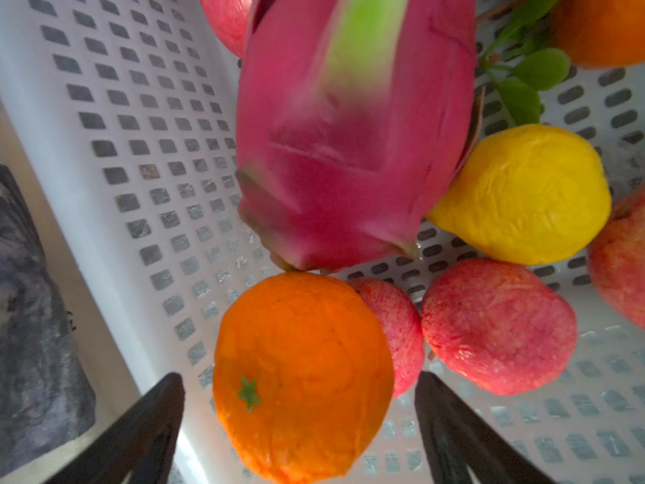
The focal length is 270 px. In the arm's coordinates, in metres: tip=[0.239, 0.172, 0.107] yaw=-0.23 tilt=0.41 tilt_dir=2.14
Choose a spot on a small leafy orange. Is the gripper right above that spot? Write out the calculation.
Small leafy orange: at (304, 374)
Going straight down, the gripper lands at: (295, 388)
Error right in the image ~ 0.006 m
Error up in the image ~ 0.015 m
Image right, in the arm's axes = (cos(yaw), sin(yaw)) = (cos(-0.23), sin(-0.23)) = (0.974, -0.228)
Image up, in the arm's axes = (-sin(yaw), cos(yaw)) = (0.228, 0.974)
Move = error right * image right + error up * image up = 0.006 * (0.974, -0.228) + 0.015 * (0.228, 0.974) = (0.009, 0.013) m
Goal = tip + move = (0.239, 0.172) + (0.009, 0.013) = (0.248, 0.185) m
Length of the move = sqrt(0.009**2 + 0.013**2) = 0.016 m
Lined up (within 0.02 m)? 0.016 < 0.02, so yes
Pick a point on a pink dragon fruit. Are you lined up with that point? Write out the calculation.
Pink dragon fruit: at (355, 86)
Going straight down, the gripper lands at: (295, 388)
Error right in the image ~ 0.018 m
Error up in the image ~ 0.087 m
Image right, in the arm's axes = (cos(yaw), sin(yaw)) = (cos(-0.23), sin(-0.23)) = (0.974, -0.228)
Image up, in the arm's axes = (-sin(yaw), cos(yaw)) = (0.228, 0.974)
Move = error right * image right + error up * image up = 0.018 * (0.974, -0.228) + 0.087 * (0.228, 0.974) = (0.037, 0.081) m
Goal = tip + move = (0.239, 0.172) + (0.037, 0.081) = (0.276, 0.253) m
Length of the move = sqrt(0.037**2 + 0.081**2) = 0.089 m
Lined up (within 0.02 m)? 0.089 >= 0.02, so no
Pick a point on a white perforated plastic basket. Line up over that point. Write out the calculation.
White perforated plastic basket: at (116, 76)
Going straight down, the gripper lands at: (295, 388)
Error right in the image ~ -0.085 m
Error up in the image ~ 0.107 m
Image right, in the arm's axes = (cos(yaw), sin(yaw)) = (cos(-0.23), sin(-0.23)) = (0.974, -0.228)
Image up, in the arm's axes = (-sin(yaw), cos(yaw)) = (0.228, 0.974)
Move = error right * image right + error up * image up = -0.085 * (0.974, -0.228) + 0.107 * (0.228, 0.974) = (-0.058, 0.124) m
Goal = tip + move = (0.239, 0.172) + (-0.058, 0.124) = (0.181, 0.296) m
Length of the move = sqrt((-0.058)**2 + 0.124**2) = 0.137 m
Lined up before moving (within 0.02 m)? 0.137 >= 0.02, so no
